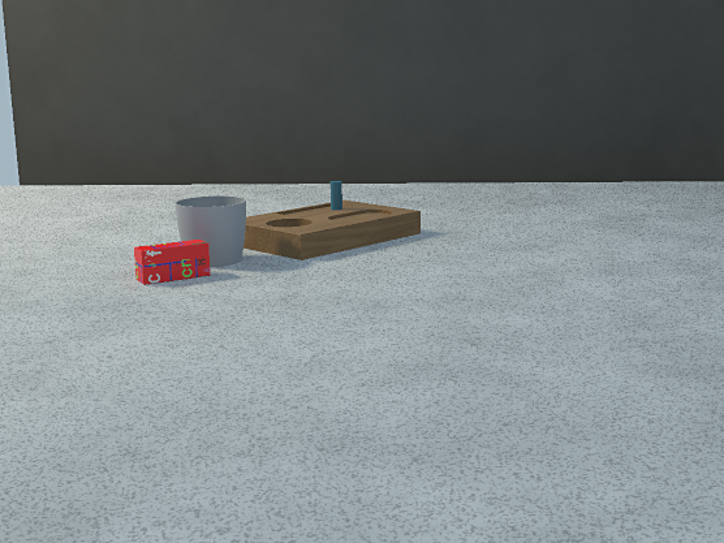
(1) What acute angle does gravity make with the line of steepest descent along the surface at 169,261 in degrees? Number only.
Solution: 0
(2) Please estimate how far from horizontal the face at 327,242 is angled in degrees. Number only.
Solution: 90
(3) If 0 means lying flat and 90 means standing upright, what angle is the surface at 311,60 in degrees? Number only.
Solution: 90
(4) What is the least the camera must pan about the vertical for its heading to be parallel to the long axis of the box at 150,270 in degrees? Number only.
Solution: 60
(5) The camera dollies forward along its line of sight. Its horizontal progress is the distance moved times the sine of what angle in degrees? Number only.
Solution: 77
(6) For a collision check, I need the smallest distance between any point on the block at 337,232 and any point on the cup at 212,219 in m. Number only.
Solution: 0.023
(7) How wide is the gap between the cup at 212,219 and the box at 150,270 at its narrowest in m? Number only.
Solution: 0.011
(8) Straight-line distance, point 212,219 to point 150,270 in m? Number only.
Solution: 0.073
